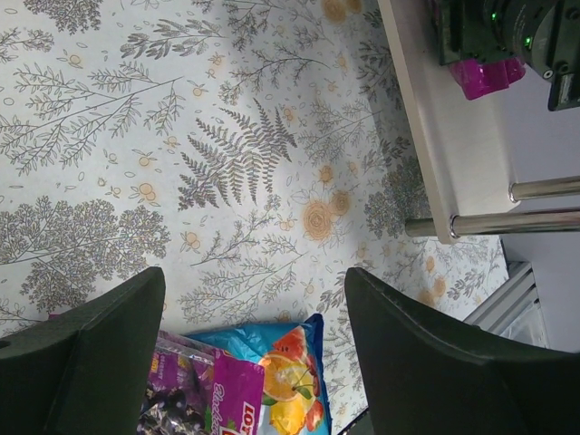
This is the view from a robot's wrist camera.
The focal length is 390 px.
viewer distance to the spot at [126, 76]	13 inches
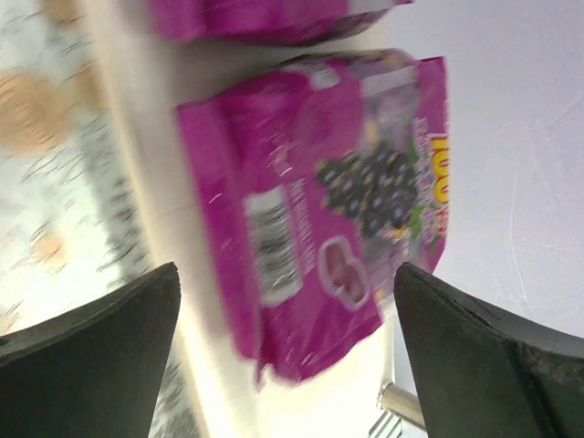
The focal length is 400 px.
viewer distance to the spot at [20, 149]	7 inches
